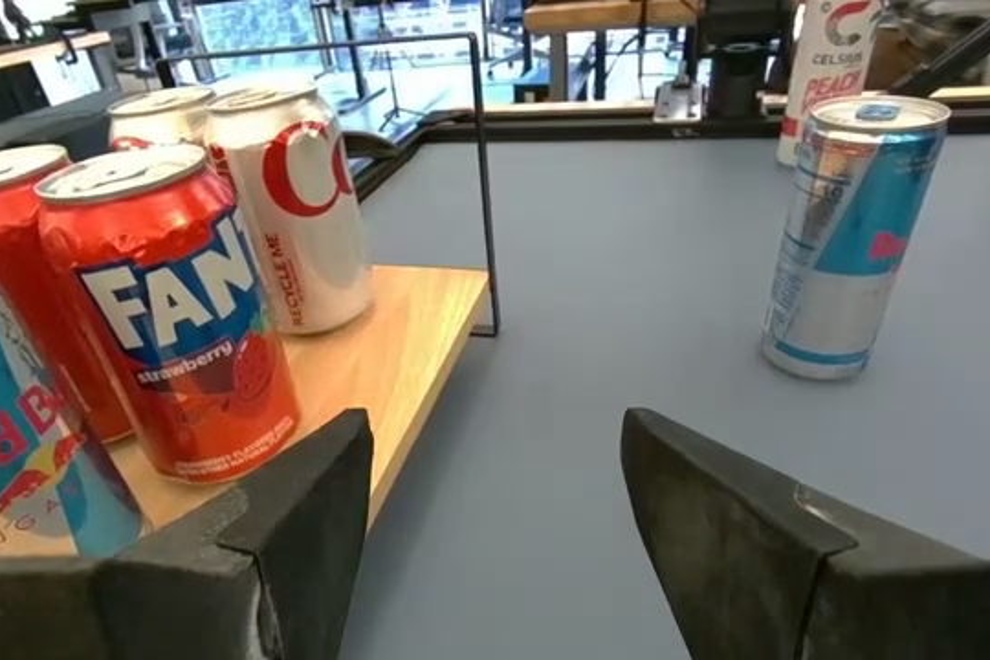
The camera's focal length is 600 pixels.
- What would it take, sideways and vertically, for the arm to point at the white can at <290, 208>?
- 8.3cm left, 1.7cm up.
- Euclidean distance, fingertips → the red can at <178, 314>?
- 13.5cm.
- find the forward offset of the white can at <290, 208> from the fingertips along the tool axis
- 18.9cm.
